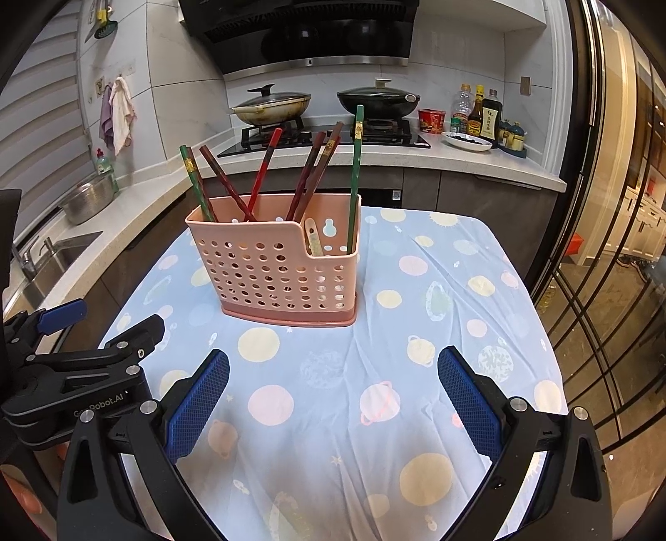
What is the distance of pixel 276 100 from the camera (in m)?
0.776

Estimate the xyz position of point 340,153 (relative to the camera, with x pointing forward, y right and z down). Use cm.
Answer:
(69.4, 1.6, -37.1)

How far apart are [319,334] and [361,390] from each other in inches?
3.46

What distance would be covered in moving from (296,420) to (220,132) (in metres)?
1.313

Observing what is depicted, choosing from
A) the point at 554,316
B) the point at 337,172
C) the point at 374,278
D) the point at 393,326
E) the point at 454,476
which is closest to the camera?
the point at 454,476

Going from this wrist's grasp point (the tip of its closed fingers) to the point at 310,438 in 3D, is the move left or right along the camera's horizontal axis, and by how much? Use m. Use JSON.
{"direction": "left", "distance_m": 0.025}

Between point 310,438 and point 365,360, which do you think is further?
point 365,360

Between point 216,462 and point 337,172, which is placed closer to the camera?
point 216,462

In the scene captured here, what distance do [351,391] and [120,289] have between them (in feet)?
1.922

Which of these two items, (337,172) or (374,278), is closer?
(374,278)

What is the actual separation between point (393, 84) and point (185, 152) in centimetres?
115.5

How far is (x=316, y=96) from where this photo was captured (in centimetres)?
103.1

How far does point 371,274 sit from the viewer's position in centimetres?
38.2

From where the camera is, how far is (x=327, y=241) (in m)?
0.304

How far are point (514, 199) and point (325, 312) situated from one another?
2.710 feet

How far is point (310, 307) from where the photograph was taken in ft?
0.987

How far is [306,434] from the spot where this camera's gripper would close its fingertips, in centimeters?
14.6

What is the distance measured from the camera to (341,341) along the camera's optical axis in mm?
300

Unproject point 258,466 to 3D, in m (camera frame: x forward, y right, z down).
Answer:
(0.190, -0.072, 0.177)

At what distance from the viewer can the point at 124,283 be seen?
0.480 m

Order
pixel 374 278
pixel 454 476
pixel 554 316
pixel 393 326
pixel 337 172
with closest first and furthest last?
pixel 454 476, pixel 393 326, pixel 374 278, pixel 337 172, pixel 554 316

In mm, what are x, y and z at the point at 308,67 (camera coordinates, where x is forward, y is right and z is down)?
(923, -128, -1022)

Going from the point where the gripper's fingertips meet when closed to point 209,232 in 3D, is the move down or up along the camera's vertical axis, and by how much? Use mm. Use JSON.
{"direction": "up", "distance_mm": 85}

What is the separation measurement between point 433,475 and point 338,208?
292mm

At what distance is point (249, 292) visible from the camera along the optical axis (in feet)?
0.966

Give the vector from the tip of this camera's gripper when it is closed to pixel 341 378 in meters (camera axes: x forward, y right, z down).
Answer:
(0.133, 0.006, 0.069)

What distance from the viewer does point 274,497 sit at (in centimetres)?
16.7
